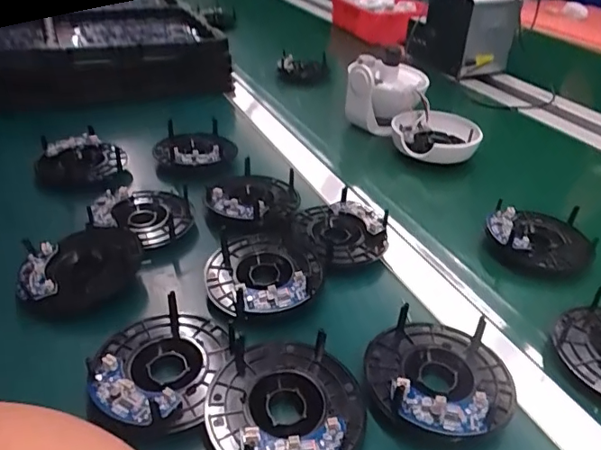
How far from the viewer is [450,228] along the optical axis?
0.57m

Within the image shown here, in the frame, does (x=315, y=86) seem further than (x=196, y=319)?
Yes

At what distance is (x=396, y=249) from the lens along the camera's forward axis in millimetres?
516

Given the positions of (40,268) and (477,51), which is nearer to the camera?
(40,268)

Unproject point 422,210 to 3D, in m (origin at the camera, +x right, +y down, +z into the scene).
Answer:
(0.142, -0.017, 0.595)

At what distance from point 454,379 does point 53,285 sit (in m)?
0.32

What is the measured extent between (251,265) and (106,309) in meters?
0.12

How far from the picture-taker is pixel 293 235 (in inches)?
19.10

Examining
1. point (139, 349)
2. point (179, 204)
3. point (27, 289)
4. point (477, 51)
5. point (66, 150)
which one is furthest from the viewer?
point (477, 51)

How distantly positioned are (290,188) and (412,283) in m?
0.17

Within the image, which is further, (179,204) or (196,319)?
(179,204)

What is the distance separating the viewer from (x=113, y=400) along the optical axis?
32.0 cm

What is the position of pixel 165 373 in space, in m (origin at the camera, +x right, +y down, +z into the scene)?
(-0.095, 0.104, 0.357)

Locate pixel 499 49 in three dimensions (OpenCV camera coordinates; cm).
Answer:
(41.1, -36.4, 105.3)

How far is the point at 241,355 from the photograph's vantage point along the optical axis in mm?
360

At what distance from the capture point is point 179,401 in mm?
325

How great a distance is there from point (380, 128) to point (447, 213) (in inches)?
9.00

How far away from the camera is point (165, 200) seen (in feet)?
1.77

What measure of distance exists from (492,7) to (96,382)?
981 mm

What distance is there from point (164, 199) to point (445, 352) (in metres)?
0.32

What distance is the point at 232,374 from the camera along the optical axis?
0.35m

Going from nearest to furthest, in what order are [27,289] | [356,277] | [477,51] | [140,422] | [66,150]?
[140,422]
[27,289]
[356,277]
[66,150]
[477,51]

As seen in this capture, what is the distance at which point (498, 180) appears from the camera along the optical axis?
1.12m
